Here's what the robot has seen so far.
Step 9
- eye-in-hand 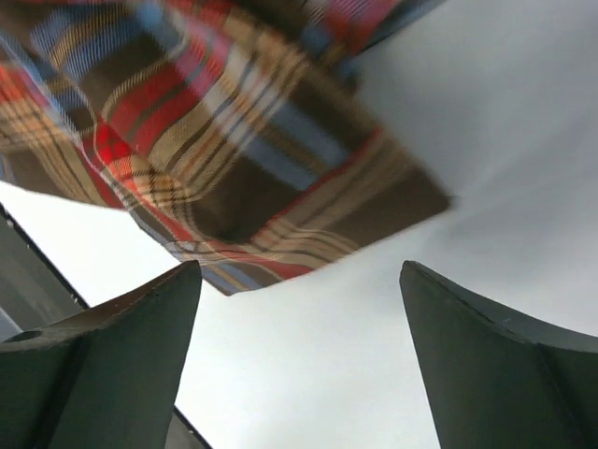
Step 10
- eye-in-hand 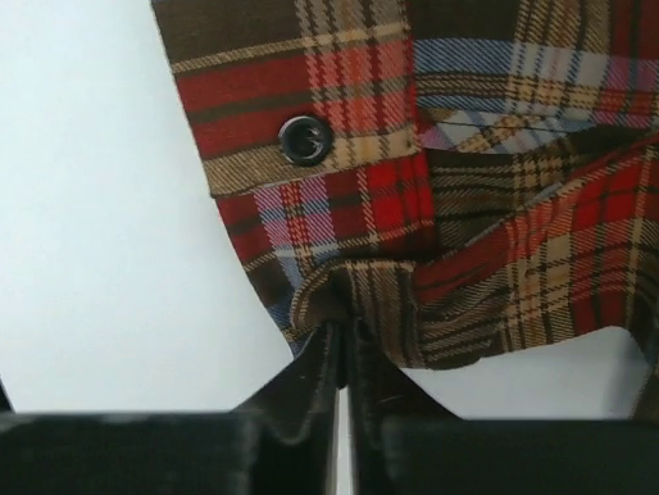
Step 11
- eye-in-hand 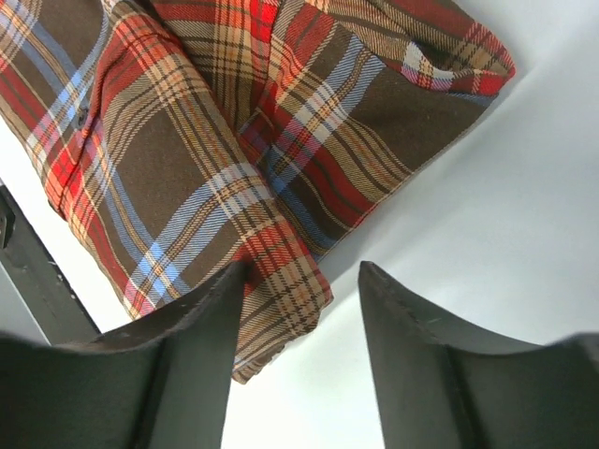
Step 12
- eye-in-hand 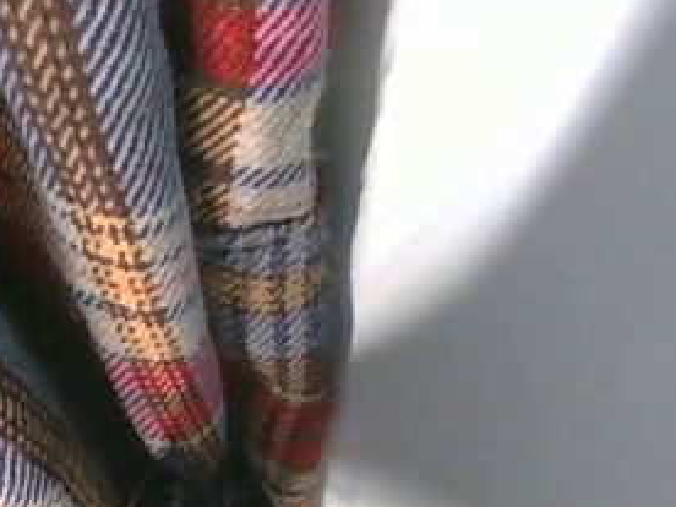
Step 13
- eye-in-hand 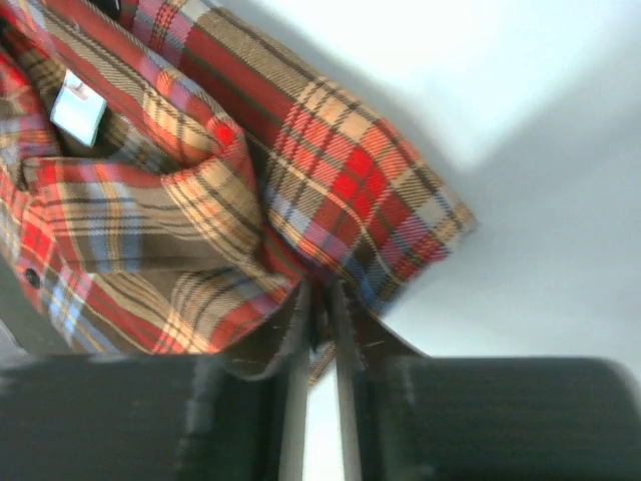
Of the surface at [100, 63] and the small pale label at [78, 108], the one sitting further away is the small pale label at [78, 108].
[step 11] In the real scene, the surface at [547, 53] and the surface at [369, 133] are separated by 7.1 cm, point to point.
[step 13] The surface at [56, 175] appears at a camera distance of 17.0 cm.
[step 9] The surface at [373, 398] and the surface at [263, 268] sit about 11.4 cm from each other.
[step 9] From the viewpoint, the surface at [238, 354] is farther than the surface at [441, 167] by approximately 10.9 cm.
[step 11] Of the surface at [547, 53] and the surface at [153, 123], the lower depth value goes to the surface at [547, 53].
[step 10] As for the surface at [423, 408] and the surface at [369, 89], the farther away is the surface at [369, 89].
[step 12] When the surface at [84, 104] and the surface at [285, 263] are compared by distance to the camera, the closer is the surface at [84, 104].
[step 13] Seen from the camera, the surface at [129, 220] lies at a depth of 16.6 cm.
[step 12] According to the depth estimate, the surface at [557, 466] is 10.6 cm from the camera.
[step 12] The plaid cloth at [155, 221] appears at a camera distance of 9.7 cm.
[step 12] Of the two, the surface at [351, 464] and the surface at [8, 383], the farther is the surface at [351, 464].
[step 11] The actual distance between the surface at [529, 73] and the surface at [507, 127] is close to 2.1 cm.
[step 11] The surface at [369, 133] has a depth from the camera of 15.7 cm.
